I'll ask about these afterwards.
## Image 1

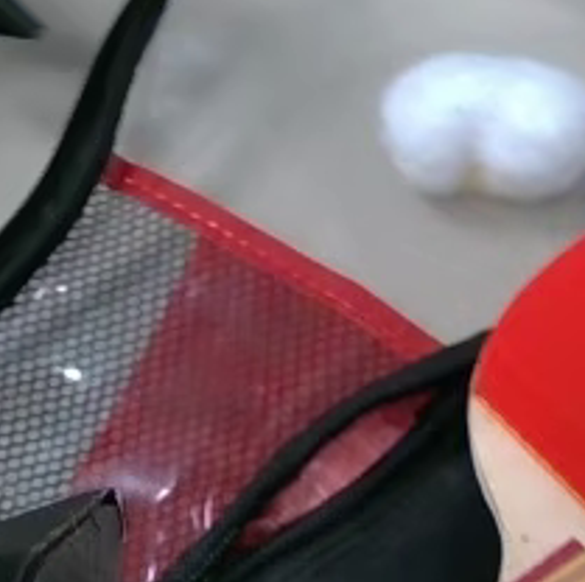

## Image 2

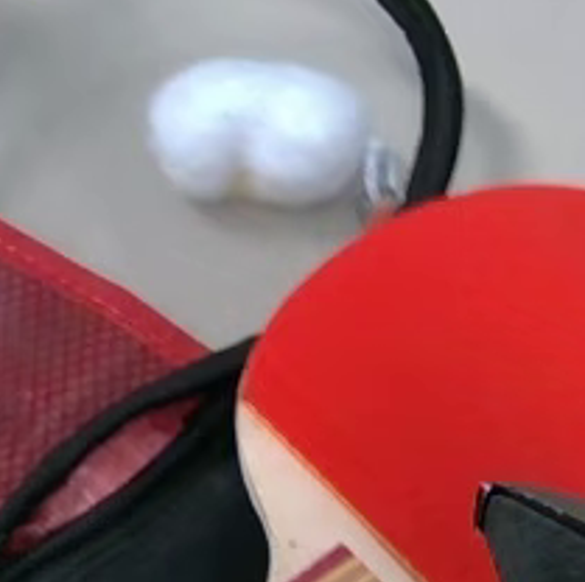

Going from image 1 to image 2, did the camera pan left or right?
Right
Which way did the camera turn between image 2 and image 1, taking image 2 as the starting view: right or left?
Left
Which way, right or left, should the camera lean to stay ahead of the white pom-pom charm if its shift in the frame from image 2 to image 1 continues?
Right
